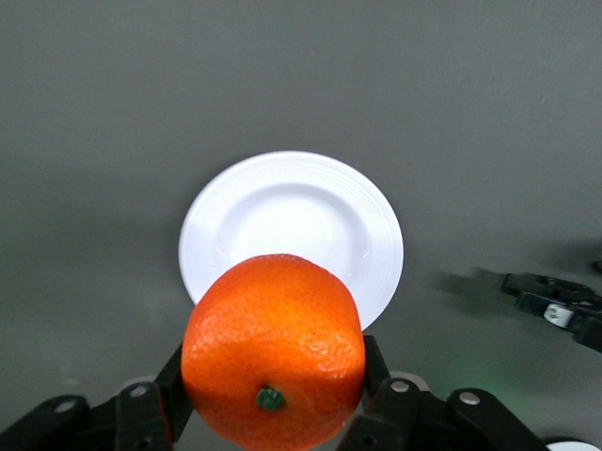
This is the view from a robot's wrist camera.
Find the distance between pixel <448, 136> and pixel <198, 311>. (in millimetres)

Straight line: 313 mm.

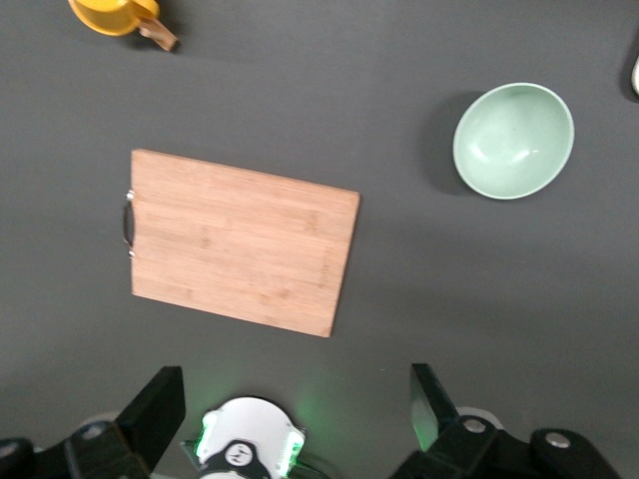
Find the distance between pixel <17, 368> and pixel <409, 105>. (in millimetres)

Straight line: 843 mm.

